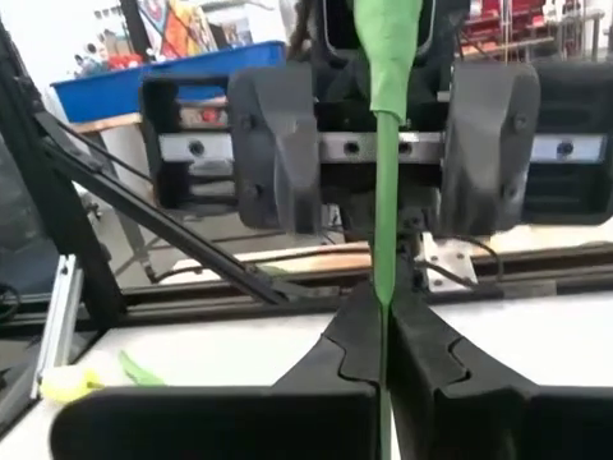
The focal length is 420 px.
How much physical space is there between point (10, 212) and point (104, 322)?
171.9 cm

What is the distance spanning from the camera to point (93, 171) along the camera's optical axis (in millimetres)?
458

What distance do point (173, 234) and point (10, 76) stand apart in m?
0.213

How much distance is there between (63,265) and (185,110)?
0.423 metres

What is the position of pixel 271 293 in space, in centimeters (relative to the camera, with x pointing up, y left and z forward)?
(-7.2, 3.8, 47.5)

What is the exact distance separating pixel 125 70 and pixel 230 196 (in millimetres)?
2141

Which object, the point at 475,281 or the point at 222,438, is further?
the point at 475,281

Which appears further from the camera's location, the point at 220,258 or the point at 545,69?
the point at 220,258

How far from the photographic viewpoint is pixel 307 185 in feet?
0.389

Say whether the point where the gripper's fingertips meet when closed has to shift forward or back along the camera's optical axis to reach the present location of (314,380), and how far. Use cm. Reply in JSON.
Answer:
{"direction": "back", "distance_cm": 4.8}

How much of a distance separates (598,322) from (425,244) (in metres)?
0.190

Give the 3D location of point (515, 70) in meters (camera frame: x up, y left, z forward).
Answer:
(0.048, -0.064, 0.121)

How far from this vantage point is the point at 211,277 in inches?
23.52

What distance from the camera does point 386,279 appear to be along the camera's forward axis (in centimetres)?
9.7

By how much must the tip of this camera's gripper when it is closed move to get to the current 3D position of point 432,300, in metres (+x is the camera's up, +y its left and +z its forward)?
(-0.056, -0.114, 0.324)

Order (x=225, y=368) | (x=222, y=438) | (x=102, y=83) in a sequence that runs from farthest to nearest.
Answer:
(x=102, y=83) → (x=225, y=368) → (x=222, y=438)

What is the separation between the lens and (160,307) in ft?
1.747

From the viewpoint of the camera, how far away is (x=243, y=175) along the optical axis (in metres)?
0.146

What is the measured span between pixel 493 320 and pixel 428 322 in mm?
359

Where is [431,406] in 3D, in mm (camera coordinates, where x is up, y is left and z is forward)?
(-27, -19, 61)

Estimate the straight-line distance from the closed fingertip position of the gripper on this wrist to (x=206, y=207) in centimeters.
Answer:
8.5

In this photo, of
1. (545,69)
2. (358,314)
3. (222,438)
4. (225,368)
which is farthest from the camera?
(225,368)

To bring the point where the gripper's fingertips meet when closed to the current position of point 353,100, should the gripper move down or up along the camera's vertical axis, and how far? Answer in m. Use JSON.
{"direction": "up", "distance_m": 0.068}

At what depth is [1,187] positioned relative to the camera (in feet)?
6.176

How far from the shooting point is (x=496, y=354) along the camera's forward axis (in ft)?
1.146

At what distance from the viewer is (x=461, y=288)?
42.5cm

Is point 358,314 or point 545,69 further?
point 545,69
